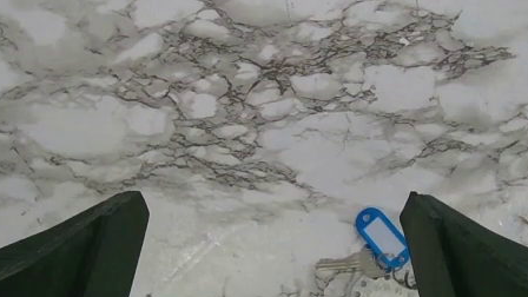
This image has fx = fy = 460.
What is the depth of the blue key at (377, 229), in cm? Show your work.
True size: about 4.7 cm
Opposite edges: (364, 209), (401, 265)
Apparent size = sqrt((401 - 364)^2 + (265 - 209)^2) = 67 px
Distance from the camera = focal length * true size / apparent size = 460 * 4.7 / 67 = 32.3 cm
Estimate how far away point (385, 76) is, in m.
0.372
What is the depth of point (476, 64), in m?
0.375
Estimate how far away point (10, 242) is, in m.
0.333
